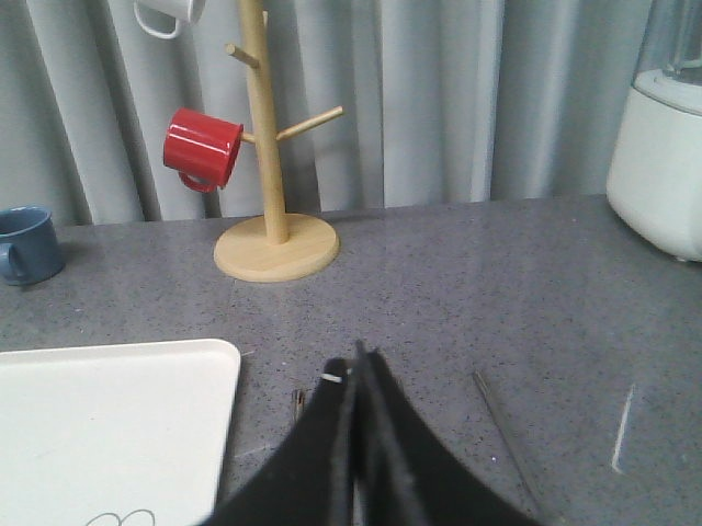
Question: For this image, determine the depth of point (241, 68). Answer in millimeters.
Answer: 647 millimeters.

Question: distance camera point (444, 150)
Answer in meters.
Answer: 0.715 meters.

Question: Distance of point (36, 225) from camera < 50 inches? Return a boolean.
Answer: True

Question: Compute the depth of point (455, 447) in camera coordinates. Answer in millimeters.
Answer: 394 millimeters.

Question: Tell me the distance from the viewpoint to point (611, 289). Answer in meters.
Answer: 0.553 meters.

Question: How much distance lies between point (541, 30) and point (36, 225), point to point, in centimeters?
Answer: 61.7 centimeters.

